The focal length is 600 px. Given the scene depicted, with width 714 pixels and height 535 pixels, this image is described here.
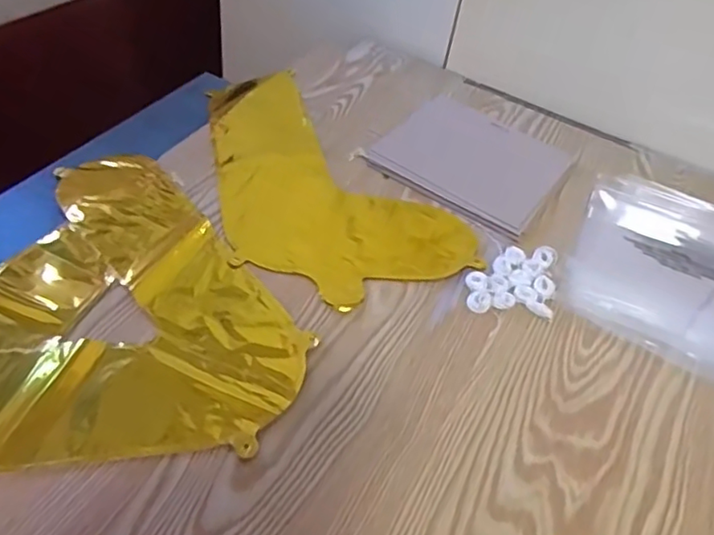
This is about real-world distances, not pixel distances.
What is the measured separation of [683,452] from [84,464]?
45.6 centimetres

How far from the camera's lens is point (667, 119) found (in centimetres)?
76.5

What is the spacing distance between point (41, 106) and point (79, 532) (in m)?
0.925

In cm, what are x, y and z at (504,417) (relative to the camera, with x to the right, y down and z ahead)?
(11.8, 11.8, 50.6)

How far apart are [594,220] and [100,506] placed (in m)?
0.552

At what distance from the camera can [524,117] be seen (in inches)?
32.02

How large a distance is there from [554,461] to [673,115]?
1.638 ft

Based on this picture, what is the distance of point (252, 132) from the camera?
28.00 inches

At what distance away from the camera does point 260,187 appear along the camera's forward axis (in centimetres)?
64.9

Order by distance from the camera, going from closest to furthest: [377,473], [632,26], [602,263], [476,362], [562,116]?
[377,473], [476,362], [602,263], [632,26], [562,116]

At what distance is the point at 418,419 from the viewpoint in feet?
1.618

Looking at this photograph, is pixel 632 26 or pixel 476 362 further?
pixel 632 26

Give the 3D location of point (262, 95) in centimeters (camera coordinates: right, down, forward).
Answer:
(-12.6, -22.9, 77.3)

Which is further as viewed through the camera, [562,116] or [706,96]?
[562,116]

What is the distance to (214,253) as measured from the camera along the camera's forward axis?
573 mm

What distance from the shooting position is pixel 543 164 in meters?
0.742

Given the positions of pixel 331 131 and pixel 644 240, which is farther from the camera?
pixel 331 131

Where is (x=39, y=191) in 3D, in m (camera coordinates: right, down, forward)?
(-0.354, -0.086, 0.649)

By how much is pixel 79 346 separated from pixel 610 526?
0.424 meters

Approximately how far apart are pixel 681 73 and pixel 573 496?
529mm

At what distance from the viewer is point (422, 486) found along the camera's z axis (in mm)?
458

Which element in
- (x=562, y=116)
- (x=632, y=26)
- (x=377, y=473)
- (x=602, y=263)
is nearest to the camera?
(x=377, y=473)

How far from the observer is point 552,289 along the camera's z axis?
596mm
